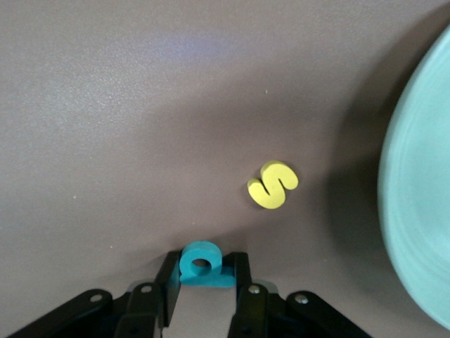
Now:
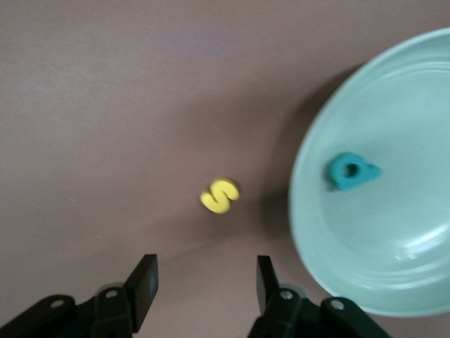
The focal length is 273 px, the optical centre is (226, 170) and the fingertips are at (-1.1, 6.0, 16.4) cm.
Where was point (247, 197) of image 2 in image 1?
[308, 184]
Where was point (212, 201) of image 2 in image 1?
[264, 193]
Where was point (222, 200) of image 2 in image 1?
[276, 190]
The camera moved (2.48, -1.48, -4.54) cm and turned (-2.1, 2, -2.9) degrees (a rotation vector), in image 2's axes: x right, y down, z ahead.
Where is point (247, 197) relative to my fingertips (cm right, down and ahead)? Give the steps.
Match in image 1: (308, 184)
Lens distortion: small
Corrected for the turn = (308, 184) rotated by (2.1, -2, 2.9) degrees = (297, 178)
Shift in x = 297 - 247 = 50 px
Pixels from centre = 297 - 226 = 71 px
Depth = (focal length · move right - pixels from centre · move ahead) / shift = (273 · 2.48 - 71 · (-4.54)) / 50 = (677.04 - (-322.34)) / 50 = 999.38 / 50 = 20.0 cm
Right of the camera = (x - centre x) · depth / focal length = (247 - 226) · 20.0 / 273 = 1.5 cm
Down from the camera = (y - centre y) · depth / focal length = (197 - 170) · 20.0 / 273 = 2.0 cm
Offset = (right, down, depth) - fingertips = (1.5, 2.0, 20.0) - (-1.1, 6.0, 16.4) = (2.6, -4.0, 3.6) cm
Is that point where the fingertips would close? no
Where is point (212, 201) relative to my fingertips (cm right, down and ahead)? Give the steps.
Match in image 1: (264, 193)
Lens distortion: small
Corrected for the turn = (264, 193) rotated by (2.1, -2, 2.9) degrees = (253, 185)
Shift in x = 253 - 212 = 41 px
Pixels from centre = 253 - 226 = 27 px
Depth = (focal length · move right - pixels from centre · move ahead) / shift = (273 · 2.48 - 27 · (-4.54)) / 41 = (677.04 - (-122.58)) / 41 = 799.62 / 41 = 19.5 cm
Right of the camera = (x - centre x) · depth / focal length = (212 - 226) · 19.5 / 273 = -1.0 cm
Down from the camera = (y - centre y) · depth / focal length = (201 - 170) · 19.5 / 273 = 2.2 cm
Offset = (right, down, depth) - fingertips = (-1.0, 2.2, 19.5) - (-1.1, 6.0, 16.4) = (0.1, -3.8, 3.1) cm
Is that point where the fingertips would close? no
